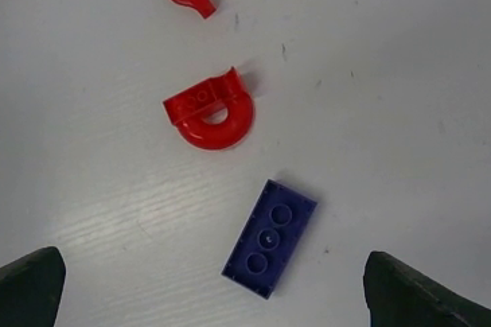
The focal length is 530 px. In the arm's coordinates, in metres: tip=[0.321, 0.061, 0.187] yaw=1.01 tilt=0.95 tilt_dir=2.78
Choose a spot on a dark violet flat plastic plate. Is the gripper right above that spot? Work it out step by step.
Dark violet flat plastic plate: at (269, 236)
Spot straight below the gripper: (300, 242)
Gap right in the picture ≈ -0.018 m
Gap up in the picture ≈ 0.004 m
Picture right, in the arm's axes = (cos(yaw), sin(yaw)) = (cos(1.01), sin(1.01)) = (0.532, 0.847)
Picture up, in the arm's axes = (-sin(yaw), cos(yaw)) = (-0.847, 0.532)
Move = gap right × picture right + gap up × picture up = -0.018 × (0.532, 0.847) + 0.004 × (-0.847, 0.532) = (-0.013, -0.013) m
Goal = tip + move = (0.321, 0.061) + (-0.013, -0.013) = (0.308, 0.048) m
Length of the move = √((-0.013)² + (-0.013)²) = 0.018 m
Lined up (within 0.02 m)? 0.018 < 0.02, so yes
